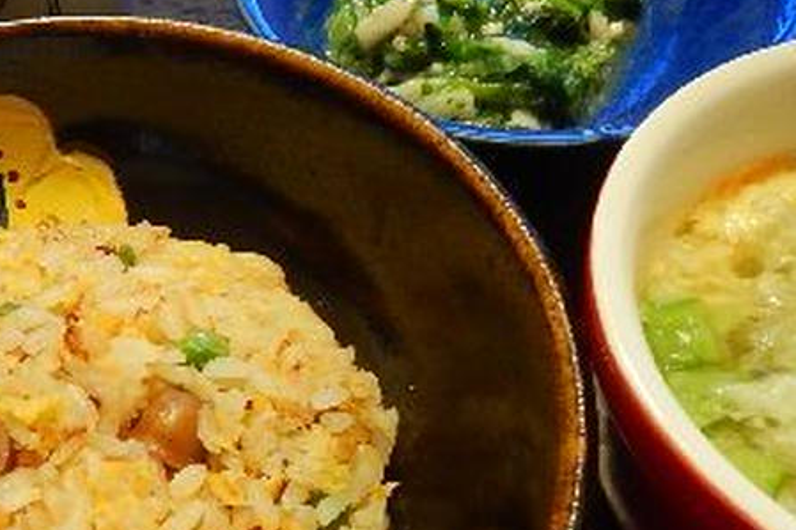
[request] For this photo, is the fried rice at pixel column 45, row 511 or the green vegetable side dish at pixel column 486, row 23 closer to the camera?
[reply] fried rice
